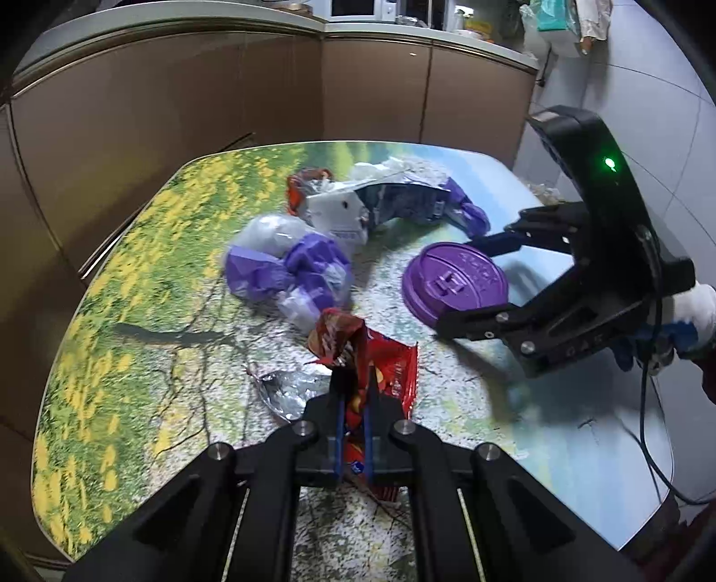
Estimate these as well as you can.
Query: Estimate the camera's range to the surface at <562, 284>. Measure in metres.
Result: It's about 0.114 metres away.
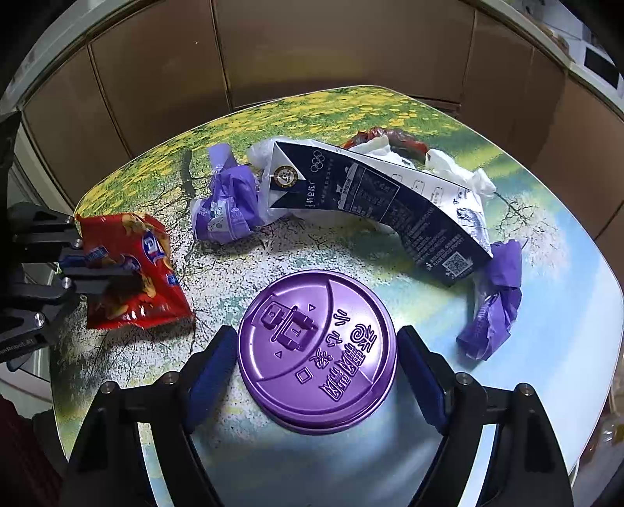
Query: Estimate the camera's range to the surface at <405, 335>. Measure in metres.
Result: It's about 0.105 metres away.
